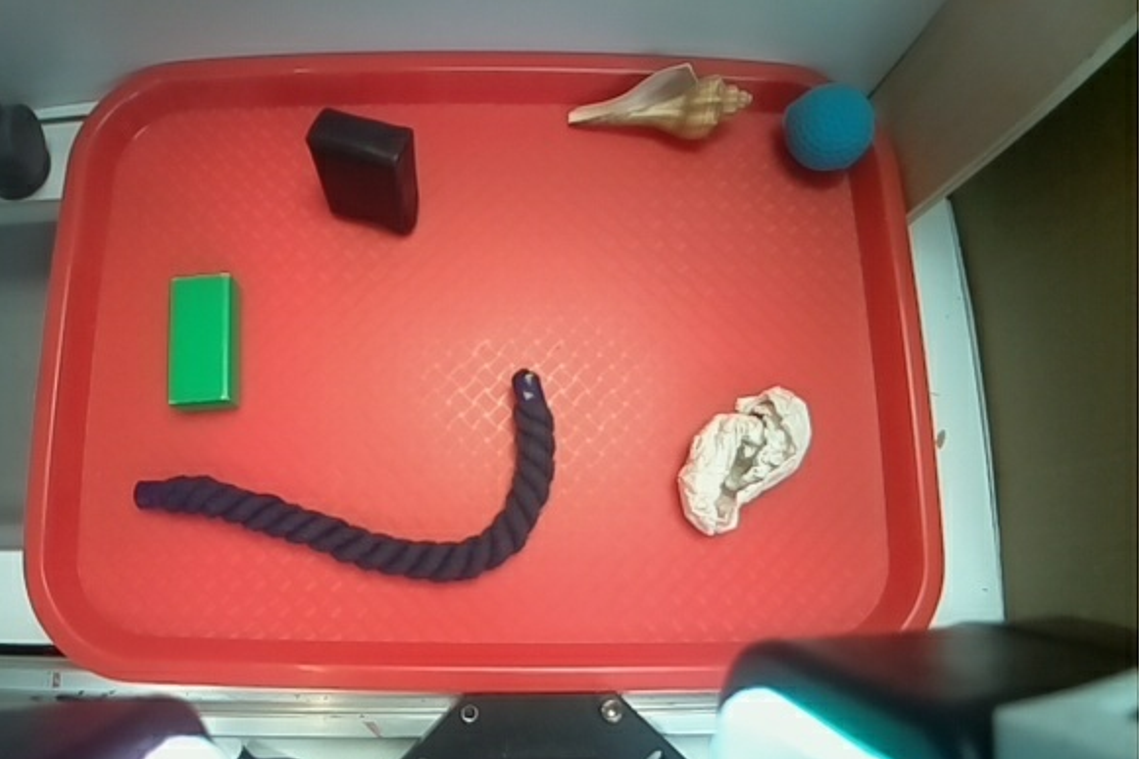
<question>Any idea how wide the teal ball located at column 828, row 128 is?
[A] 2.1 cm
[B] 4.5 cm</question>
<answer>[B] 4.5 cm</answer>
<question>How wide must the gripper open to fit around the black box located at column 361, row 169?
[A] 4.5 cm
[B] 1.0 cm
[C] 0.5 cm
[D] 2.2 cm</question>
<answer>[A] 4.5 cm</answer>
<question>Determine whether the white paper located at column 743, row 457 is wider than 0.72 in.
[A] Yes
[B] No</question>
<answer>[A] Yes</answer>
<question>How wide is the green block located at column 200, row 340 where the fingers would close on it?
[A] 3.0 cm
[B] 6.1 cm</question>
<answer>[A] 3.0 cm</answer>
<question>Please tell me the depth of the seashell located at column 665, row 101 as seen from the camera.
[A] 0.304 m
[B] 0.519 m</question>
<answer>[A] 0.304 m</answer>
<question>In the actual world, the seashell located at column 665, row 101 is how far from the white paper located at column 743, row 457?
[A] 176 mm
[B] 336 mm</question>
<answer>[A] 176 mm</answer>
